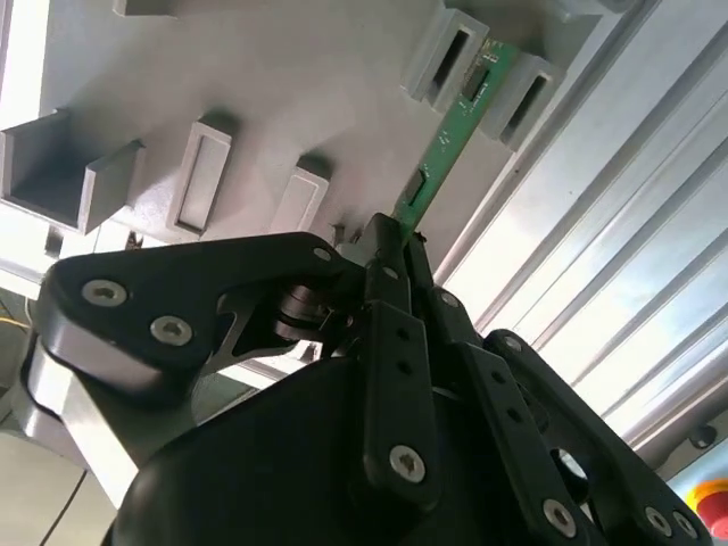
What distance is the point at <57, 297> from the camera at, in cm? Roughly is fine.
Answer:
7 centimetres
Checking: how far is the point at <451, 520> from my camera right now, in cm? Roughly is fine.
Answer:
7 centimetres
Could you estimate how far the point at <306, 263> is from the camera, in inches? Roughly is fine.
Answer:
4 inches
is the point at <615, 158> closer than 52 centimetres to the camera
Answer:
yes
